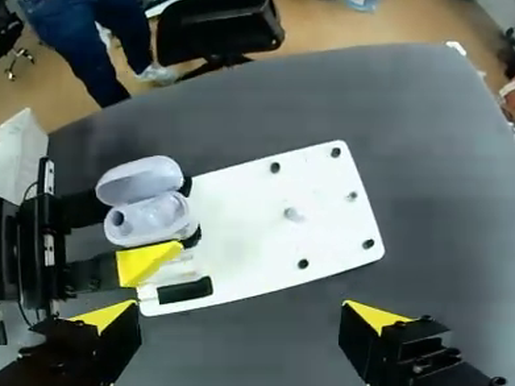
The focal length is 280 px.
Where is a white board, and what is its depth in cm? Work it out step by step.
Location: (266, 219)
Edge pixels: (233, 166), (266, 292)
Size in the image = √((266 - 233)² + (292 - 166)²) = 130 px
Physical size ≈ 15.8 cm
Distance = focal length · physical size / size in the image = 280 · 15.8 / 130 = 34.0 cm
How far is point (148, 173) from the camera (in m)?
0.13
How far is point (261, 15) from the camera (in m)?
0.77
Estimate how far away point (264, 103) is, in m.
0.38
